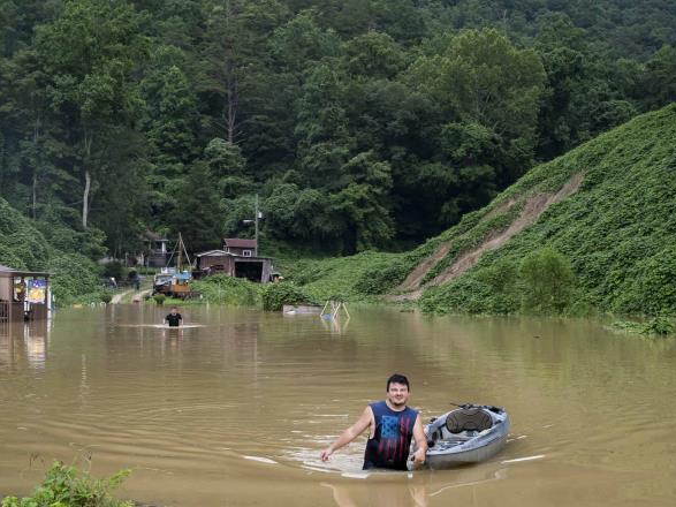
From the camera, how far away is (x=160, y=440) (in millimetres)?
12345

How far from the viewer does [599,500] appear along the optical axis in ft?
30.4

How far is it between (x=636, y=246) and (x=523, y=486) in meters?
36.2

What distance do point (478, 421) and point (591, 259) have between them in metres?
34.8

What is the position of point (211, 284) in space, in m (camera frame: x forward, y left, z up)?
(68.51, 9.73, -2.35)

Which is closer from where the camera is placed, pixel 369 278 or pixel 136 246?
pixel 369 278

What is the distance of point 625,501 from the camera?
30.2 feet

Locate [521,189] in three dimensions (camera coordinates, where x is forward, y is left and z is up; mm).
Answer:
(62023, -12738, 4445)

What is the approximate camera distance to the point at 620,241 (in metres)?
45.7

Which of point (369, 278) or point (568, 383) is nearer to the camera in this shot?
point (568, 383)

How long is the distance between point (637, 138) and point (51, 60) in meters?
44.3

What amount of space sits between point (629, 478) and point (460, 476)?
6.29ft

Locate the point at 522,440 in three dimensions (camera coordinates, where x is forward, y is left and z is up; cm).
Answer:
(1256, -260, -264)

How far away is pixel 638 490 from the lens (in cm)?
966

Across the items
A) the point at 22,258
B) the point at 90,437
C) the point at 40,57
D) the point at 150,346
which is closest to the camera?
the point at 90,437

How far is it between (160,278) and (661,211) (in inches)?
1514

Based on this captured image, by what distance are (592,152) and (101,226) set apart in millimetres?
40766

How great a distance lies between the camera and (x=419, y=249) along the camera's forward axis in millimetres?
64746

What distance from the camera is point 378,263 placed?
7406 cm

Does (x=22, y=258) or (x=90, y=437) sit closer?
(x=90, y=437)

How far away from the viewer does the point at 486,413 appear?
12.3 metres

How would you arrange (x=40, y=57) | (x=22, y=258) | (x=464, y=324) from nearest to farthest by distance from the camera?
(x=464, y=324)
(x=22, y=258)
(x=40, y=57)

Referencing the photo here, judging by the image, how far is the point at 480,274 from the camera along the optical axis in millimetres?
47245
